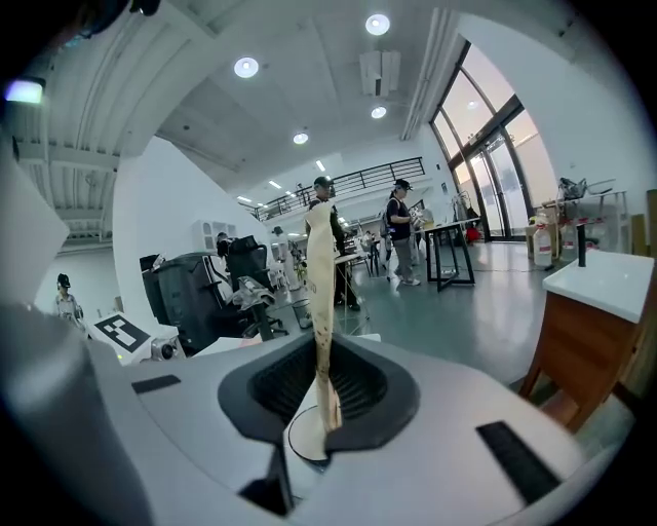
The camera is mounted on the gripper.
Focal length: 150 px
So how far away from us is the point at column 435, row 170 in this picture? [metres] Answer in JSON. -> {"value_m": 4.37}
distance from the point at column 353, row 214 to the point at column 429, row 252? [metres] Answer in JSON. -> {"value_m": 4.42}
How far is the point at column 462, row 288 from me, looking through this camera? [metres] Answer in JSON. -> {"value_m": 1.46}
